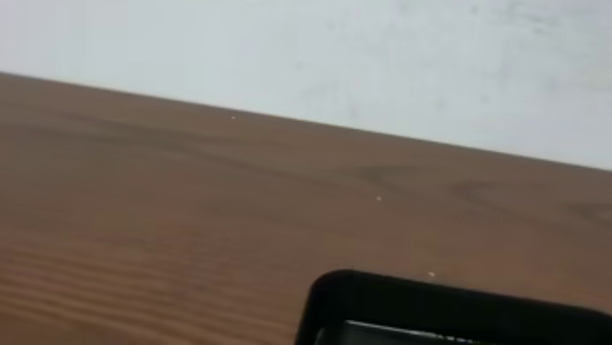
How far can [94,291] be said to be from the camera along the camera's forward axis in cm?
36.1

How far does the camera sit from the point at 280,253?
16.07 inches

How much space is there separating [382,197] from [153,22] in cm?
30.8

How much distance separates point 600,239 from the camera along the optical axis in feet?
1.505

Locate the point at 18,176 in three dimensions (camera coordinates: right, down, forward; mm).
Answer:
(-226, 4, 477)

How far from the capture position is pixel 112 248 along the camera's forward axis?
0.401m

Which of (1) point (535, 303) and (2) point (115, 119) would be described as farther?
(2) point (115, 119)

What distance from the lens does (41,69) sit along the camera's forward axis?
2.193 ft

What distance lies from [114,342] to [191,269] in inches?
2.96

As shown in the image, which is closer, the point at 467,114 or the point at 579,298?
the point at 579,298

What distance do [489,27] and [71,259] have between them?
16.28 inches

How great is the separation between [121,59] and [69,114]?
90mm

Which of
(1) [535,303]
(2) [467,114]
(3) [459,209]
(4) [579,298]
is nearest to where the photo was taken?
(1) [535,303]

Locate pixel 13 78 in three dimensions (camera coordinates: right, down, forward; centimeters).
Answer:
(-31.6, -10.0, 66.1)

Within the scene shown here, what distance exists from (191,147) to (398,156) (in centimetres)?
19.8

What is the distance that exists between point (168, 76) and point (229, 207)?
0.240 metres

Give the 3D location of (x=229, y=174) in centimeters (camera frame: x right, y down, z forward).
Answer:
(-6.5, 0.3, 50.7)

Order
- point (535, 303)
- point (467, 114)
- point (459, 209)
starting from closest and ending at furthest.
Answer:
point (535, 303) < point (459, 209) < point (467, 114)

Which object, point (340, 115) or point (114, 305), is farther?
point (340, 115)

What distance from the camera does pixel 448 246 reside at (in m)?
0.434

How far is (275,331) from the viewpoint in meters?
0.338

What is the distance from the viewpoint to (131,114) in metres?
0.602

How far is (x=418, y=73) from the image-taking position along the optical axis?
0.579m
